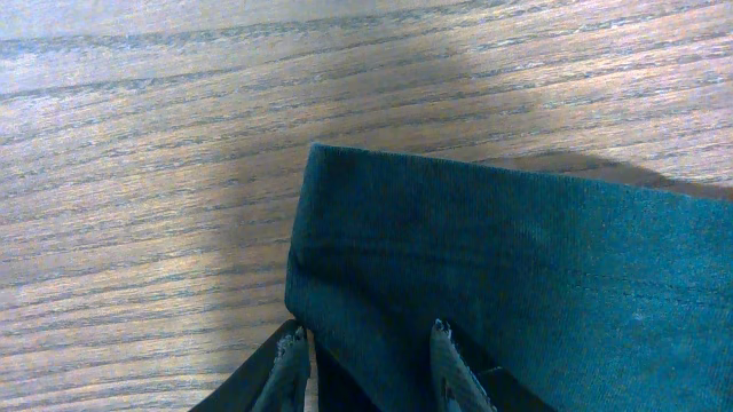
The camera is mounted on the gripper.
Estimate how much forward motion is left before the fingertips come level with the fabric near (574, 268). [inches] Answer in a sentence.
The remaining forward travel before the fingers are even with the fabric near (574, 268) is 0.2 in.
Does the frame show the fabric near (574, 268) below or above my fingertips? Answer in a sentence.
In the frame, the fabric near (574, 268) is above the fingertips.
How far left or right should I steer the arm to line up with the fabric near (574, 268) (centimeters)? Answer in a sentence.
Measured left/right from the fingertips, the fabric near (574, 268) sits 5.2 cm right.
